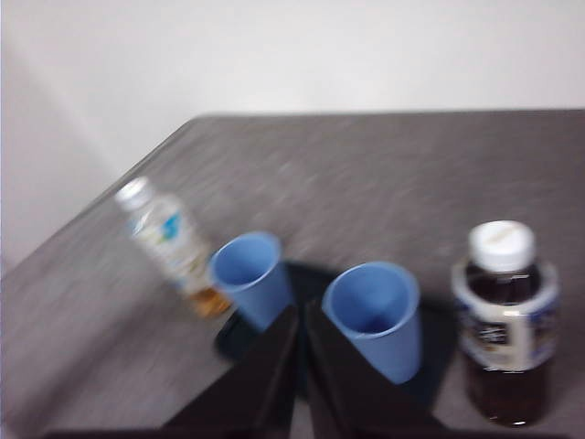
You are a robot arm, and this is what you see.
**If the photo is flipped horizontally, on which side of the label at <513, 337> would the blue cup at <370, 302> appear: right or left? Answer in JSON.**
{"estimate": "right"}

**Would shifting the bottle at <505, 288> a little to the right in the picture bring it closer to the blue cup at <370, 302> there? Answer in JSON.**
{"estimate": "no"}

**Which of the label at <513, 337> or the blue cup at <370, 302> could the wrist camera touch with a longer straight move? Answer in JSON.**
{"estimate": "the blue cup"}

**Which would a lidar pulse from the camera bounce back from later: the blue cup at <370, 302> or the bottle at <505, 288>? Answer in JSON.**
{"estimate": "the blue cup"}

